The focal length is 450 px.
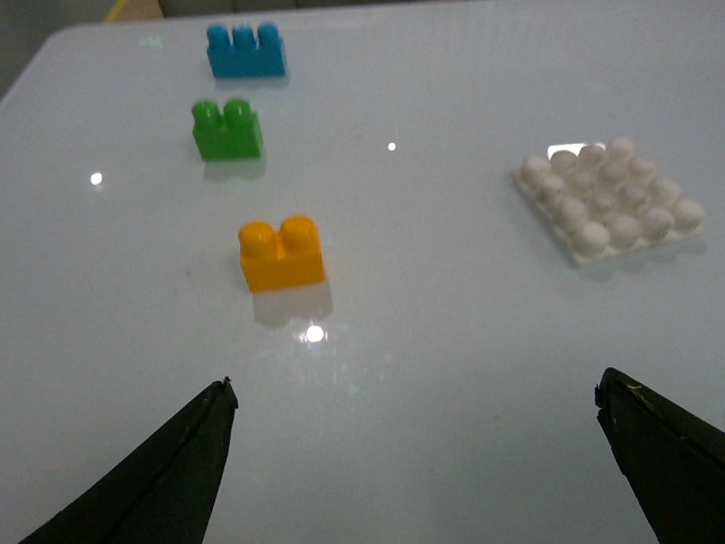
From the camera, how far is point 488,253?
15.61 inches

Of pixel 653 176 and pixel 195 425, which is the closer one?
pixel 195 425

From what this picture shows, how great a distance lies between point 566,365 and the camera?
32.7cm

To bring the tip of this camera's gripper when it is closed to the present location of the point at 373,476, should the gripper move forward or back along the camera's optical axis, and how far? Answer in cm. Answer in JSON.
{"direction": "forward", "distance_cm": 18.1}

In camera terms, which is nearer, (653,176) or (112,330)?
(112,330)

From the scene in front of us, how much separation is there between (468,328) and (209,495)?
0.285 meters

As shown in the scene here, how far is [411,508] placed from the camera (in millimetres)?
271

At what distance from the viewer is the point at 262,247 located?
1.123ft

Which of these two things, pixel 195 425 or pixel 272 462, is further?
pixel 272 462

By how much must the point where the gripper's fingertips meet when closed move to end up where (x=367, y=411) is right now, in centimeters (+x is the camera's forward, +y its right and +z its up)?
(20.8, -0.5, -7.0)

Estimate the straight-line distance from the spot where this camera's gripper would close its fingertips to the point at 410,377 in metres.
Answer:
0.231

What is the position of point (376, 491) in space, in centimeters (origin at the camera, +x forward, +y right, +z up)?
(27.7, 0.9, -13.1)

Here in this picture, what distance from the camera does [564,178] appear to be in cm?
42.1

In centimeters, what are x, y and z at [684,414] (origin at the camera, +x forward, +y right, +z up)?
(8.2, 5.9, -2.5)

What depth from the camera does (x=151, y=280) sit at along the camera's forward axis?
0.390 m

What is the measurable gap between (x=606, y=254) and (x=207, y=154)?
402 mm

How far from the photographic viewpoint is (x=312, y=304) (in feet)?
1.209

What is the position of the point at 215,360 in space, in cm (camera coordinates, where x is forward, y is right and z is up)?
(33.8, -11.0, -6.2)

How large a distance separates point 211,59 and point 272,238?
374 millimetres

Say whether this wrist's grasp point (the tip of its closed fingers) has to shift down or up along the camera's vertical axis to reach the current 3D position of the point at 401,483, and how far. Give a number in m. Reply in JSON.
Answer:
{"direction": "down", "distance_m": 0.106}

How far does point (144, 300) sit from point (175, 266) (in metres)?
0.040

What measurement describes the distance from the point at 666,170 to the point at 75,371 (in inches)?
22.46

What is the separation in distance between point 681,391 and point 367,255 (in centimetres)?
25.4

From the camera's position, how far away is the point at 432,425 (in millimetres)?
302

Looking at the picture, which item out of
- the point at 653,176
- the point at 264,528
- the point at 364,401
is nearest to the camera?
the point at 264,528

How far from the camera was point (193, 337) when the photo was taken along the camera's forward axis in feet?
1.157

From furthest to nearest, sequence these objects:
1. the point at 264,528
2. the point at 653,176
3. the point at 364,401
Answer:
the point at 653,176 → the point at 364,401 → the point at 264,528
